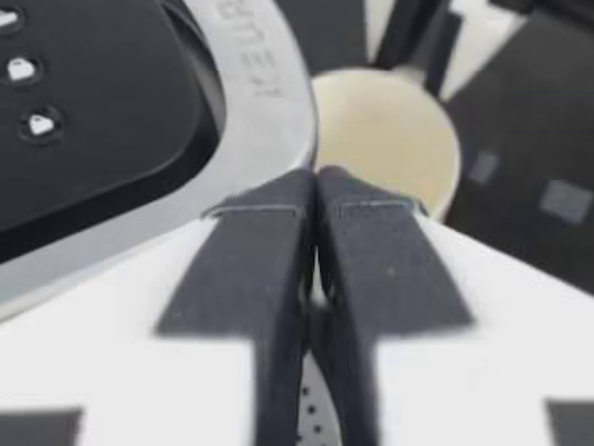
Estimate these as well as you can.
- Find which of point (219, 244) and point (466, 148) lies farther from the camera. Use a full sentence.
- Ranking point (219, 244) and point (466, 148) by depth, the farther comes out as point (466, 148).
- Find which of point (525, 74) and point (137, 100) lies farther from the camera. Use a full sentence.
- Ranking point (525, 74) and point (137, 100) by depth, the farther comes out as point (525, 74).
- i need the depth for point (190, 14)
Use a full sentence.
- The z-distance from the camera to point (190, 14) is 26.0 cm.
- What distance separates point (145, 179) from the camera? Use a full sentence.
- Measured from the camera, point (145, 179) is 23.2 cm away.
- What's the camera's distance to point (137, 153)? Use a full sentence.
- From where the picture was taken, point (137, 153) is about 23.4 cm away.
